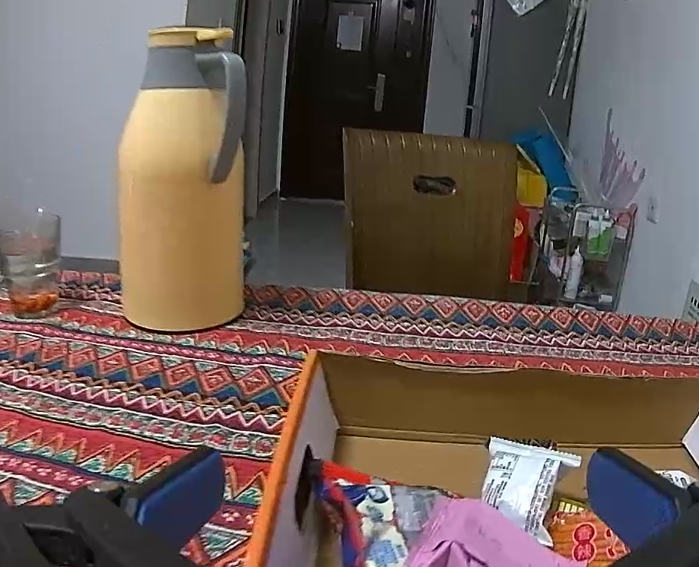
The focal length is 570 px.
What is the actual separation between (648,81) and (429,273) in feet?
4.438

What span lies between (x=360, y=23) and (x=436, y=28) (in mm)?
633

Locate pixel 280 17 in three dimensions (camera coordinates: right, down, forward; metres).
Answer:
(-0.593, -2.137, 4.217)

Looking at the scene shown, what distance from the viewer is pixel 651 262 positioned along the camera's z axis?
177.3 centimetres

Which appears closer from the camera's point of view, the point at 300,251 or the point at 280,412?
the point at 280,412

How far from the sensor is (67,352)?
0.511m

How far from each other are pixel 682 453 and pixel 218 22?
3131 millimetres

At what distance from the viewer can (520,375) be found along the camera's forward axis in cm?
39.3

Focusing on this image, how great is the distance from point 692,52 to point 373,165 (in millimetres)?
1193

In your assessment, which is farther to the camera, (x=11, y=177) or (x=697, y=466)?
(x=11, y=177)

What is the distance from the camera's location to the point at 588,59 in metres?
2.562

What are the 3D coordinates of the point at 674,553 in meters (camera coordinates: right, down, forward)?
(0.047, 0.039, 0.066)

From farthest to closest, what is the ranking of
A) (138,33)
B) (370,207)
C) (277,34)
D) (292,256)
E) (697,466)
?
(277,34), (292,256), (138,33), (370,207), (697,466)

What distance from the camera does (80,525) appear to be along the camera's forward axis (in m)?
0.079

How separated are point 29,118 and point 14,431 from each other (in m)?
2.841

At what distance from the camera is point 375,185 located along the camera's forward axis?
1.161 m

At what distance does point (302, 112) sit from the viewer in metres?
4.697

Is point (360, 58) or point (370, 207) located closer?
point (370, 207)

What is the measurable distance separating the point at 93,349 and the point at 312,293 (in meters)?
0.272

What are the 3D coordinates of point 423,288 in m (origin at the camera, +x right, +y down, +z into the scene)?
(0.159, 0.010, 1.222)

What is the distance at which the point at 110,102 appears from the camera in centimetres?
257.5

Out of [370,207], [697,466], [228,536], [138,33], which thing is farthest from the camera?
[138,33]

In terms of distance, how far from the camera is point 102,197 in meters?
2.735
